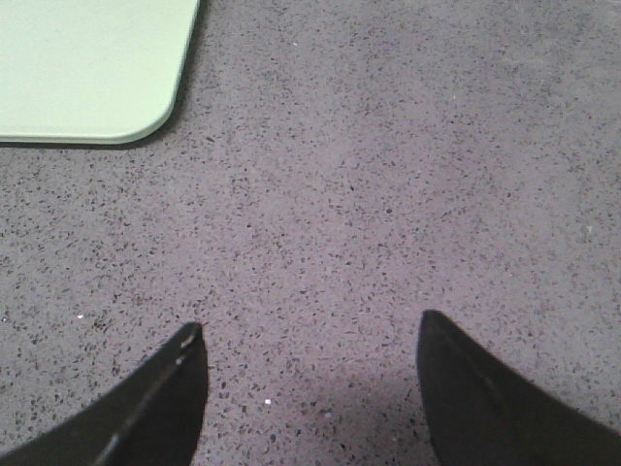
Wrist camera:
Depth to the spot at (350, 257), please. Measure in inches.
10.4 inches
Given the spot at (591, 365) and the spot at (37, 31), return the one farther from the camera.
The spot at (37, 31)
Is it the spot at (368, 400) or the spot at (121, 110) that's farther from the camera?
The spot at (121, 110)
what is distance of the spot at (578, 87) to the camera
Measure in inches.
13.3 inches
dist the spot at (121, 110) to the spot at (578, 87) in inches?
12.4 inches
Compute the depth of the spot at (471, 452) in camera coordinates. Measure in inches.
3.3 inches
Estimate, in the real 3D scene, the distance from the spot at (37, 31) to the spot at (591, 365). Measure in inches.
16.8 inches
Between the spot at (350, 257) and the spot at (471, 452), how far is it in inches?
7.1 inches
